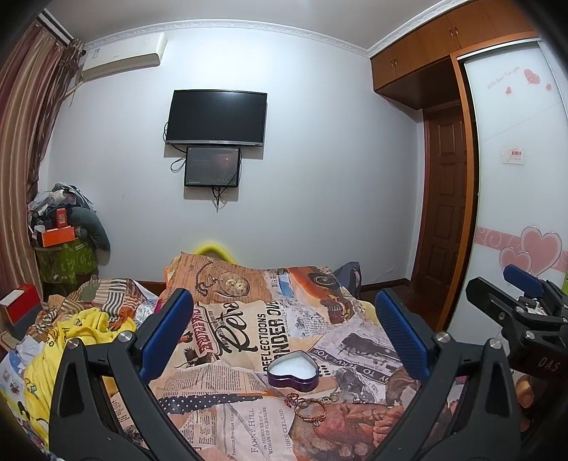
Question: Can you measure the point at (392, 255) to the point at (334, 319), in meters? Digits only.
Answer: 1.751

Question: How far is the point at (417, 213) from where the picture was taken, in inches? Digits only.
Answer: 81.1

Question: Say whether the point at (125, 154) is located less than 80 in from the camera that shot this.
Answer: yes

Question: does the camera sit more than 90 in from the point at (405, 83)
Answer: no

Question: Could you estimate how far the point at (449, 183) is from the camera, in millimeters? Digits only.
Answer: 1624

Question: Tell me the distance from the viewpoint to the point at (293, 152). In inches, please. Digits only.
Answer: 64.4

